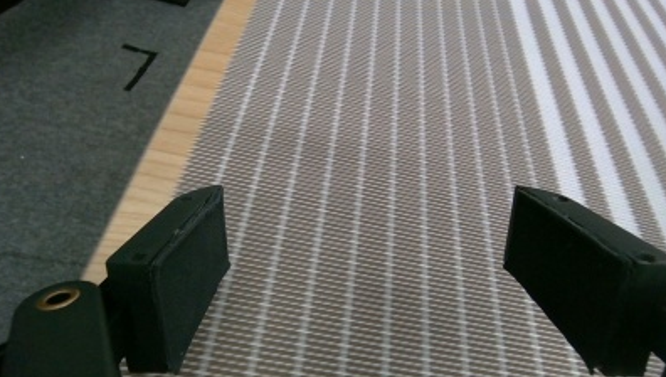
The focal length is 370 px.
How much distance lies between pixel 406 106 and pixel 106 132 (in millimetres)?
938

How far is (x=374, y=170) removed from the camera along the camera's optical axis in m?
0.145

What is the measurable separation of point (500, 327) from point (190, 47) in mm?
1177

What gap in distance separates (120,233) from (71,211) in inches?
32.49

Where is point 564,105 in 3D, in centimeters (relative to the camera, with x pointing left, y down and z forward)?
(-12.2, -4.4, 19.1)

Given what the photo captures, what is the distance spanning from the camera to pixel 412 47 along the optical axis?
0.191 meters

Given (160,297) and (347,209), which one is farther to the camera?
(347,209)

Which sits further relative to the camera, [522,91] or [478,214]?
[522,91]

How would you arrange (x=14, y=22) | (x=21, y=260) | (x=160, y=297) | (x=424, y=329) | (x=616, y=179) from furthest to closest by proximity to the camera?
1. (x=14, y=22)
2. (x=21, y=260)
3. (x=616, y=179)
4. (x=424, y=329)
5. (x=160, y=297)

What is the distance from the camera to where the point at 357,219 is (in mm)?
132

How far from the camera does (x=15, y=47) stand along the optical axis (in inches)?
38.24

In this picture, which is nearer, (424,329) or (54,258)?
(424,329)

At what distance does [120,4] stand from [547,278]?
1.400 meters

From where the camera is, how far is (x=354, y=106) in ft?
0.527

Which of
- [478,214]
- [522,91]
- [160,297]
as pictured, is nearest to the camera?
[160,297]

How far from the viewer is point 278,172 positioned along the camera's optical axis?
13.6 centimetres

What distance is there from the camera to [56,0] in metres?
1.087

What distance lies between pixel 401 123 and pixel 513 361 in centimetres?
9.9

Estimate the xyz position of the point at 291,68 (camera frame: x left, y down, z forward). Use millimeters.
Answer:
(19, -55, 166)

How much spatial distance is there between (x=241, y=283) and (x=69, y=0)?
1.385 metres

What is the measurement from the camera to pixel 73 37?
1.025m

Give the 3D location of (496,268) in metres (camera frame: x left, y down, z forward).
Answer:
(-0.060, 0.029, 0.132)

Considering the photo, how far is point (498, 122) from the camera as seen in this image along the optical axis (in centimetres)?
17.4
